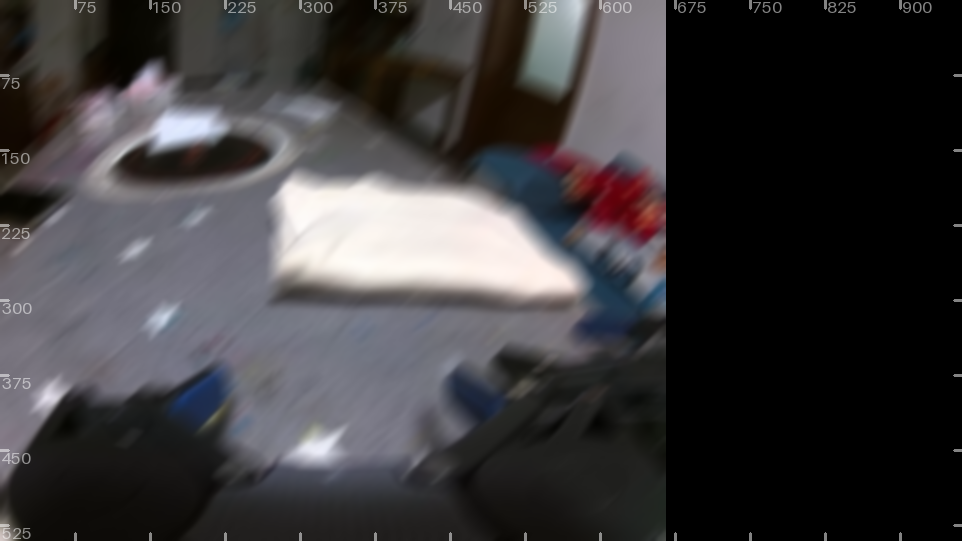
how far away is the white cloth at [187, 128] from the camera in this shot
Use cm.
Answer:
The camera is 51.5 cm from the white cloth at [187, 128].
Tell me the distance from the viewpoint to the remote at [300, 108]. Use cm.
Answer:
Depth: 63.6 cm.
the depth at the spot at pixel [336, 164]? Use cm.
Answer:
It's about 44.1 cm away.
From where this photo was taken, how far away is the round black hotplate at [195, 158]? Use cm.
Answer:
I'd estimate 43.1 cm.
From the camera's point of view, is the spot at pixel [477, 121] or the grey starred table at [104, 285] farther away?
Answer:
The spot at pixel [477, 121].
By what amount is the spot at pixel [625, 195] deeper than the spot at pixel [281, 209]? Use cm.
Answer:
Roughly 68.9 cm.
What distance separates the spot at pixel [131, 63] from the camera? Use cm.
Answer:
332.0 cm from the camera.
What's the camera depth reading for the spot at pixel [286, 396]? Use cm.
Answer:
17.6 cm, roughly.
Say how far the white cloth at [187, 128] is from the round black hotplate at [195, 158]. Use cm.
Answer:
Best guess: 13.5 cm.
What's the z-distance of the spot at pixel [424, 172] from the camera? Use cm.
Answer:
Close to 46.2 cm.
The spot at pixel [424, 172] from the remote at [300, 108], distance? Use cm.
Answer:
It comes to 32.1 cm.
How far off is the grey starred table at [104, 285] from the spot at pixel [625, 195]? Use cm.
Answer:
156.9 cm
